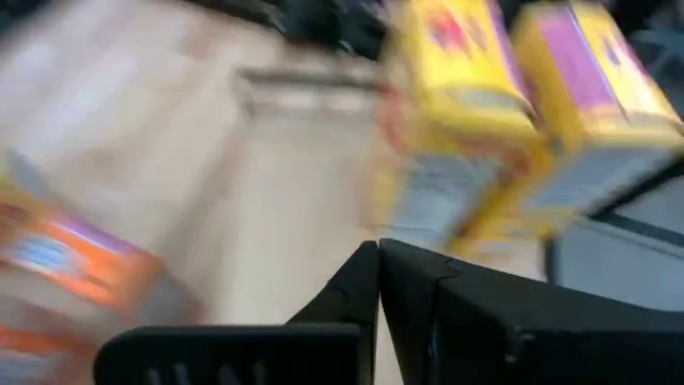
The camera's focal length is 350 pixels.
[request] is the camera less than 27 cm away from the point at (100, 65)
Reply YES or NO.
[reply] NO
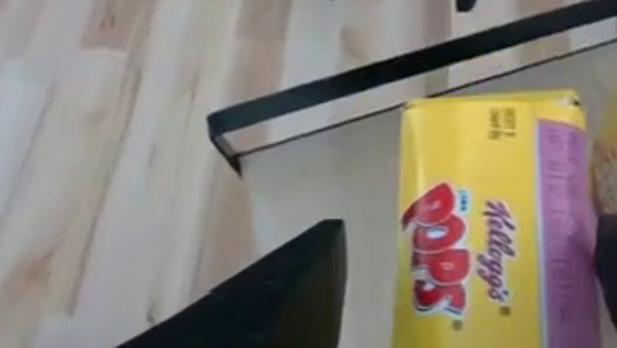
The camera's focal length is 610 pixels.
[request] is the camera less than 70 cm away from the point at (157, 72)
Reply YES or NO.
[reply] YES
